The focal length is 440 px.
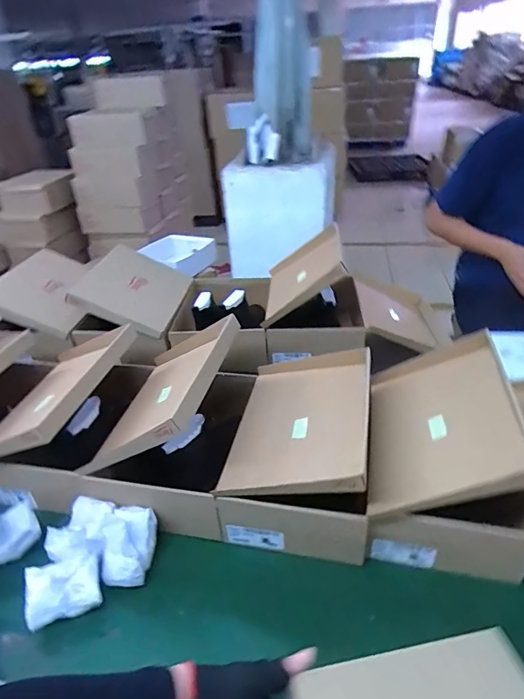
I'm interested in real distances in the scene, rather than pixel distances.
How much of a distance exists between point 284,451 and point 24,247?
6.550ft

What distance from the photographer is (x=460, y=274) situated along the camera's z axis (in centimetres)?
151.9

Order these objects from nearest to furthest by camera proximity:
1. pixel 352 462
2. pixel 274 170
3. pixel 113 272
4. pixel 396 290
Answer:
pixel 352 462
pixel 113 272
pixel 396 290
pixel 274 170

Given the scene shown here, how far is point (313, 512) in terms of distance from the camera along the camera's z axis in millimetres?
705

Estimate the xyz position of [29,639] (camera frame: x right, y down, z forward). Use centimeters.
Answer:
(-36.2, 45.1, 68.7)

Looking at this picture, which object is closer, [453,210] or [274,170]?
[453,210]

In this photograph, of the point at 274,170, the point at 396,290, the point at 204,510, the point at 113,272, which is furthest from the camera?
the point at 274,170

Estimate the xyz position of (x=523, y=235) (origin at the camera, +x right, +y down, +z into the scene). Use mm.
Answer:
(860, -375, 1452)

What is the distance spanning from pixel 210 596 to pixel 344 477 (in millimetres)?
322

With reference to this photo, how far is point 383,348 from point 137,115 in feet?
5.95

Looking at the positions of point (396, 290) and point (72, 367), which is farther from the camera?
point (396, 290)

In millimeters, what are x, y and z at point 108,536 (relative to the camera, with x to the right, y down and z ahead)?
(-258, 315, 744)

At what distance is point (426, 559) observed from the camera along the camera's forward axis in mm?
738

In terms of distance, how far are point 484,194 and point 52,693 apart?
1527 millimetres

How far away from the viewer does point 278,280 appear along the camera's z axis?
1358 mm

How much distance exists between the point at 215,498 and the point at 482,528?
16.64 inches

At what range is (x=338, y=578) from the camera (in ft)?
2.41

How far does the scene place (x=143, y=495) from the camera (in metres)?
0.78

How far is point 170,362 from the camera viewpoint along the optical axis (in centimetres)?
103.2

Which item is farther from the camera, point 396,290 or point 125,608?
point 396,290

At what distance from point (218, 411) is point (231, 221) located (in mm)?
1082

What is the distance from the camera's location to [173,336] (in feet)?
3.78

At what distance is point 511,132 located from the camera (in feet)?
4.06
